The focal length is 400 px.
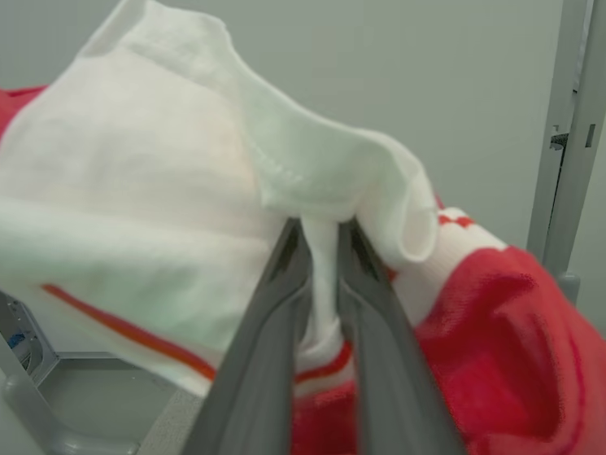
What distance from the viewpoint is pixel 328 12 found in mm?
482

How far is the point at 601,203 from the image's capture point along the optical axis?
56.7 centimetres

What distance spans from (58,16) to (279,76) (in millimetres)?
309

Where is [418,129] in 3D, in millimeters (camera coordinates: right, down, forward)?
(162, -136, 543)

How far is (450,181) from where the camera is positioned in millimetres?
576

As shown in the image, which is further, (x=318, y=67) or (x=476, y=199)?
(x=476, y=199)

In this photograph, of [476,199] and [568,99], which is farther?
[476,199]

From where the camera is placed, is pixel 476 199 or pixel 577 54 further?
pixel 476 199

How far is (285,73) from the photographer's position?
525 millimetres

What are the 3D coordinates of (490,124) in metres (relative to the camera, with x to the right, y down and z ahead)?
(0.256, -0.141, 0.527)

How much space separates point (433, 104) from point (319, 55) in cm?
16.7

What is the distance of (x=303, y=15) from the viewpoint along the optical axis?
0.487m

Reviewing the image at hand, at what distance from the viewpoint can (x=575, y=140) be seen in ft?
1.729

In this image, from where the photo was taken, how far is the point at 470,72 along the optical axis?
497mm

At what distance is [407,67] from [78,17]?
44.6 centimetres

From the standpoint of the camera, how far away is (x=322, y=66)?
515 millimetres

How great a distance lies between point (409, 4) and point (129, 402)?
2.872ft

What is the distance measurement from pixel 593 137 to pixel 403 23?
0.307 meters

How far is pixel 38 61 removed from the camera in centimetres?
54.9

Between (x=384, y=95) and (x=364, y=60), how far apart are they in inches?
2.10

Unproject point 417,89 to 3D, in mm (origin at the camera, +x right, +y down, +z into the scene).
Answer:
(154, -184, 516)
